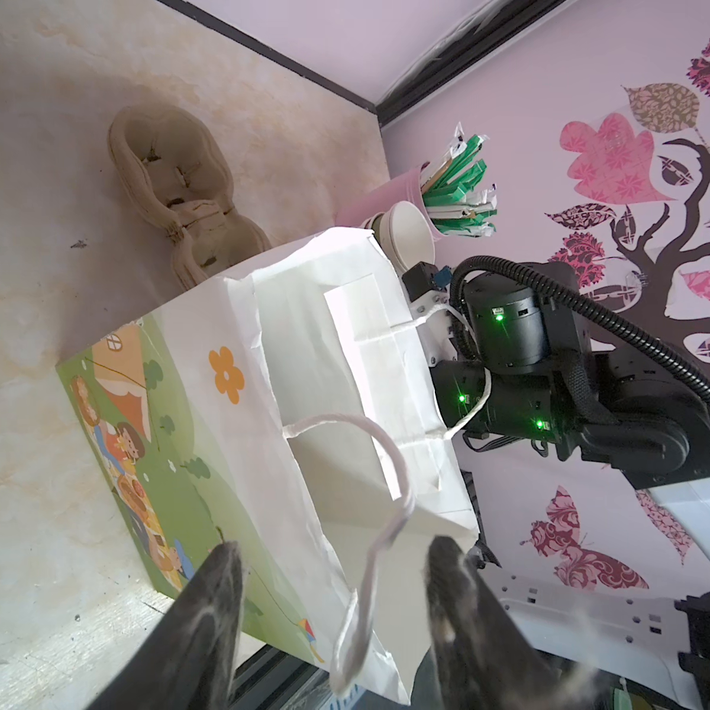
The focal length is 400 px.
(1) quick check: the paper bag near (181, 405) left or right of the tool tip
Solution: left
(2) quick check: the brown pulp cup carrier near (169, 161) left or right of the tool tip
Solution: left
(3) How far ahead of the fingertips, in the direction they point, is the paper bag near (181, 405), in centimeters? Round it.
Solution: 12
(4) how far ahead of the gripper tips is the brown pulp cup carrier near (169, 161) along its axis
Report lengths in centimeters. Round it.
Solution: 39
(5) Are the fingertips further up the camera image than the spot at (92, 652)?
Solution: yes
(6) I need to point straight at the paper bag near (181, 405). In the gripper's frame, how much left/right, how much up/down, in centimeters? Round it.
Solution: left 8, down 4
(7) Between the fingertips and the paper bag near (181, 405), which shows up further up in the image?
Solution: the paper bag near (181, 405)
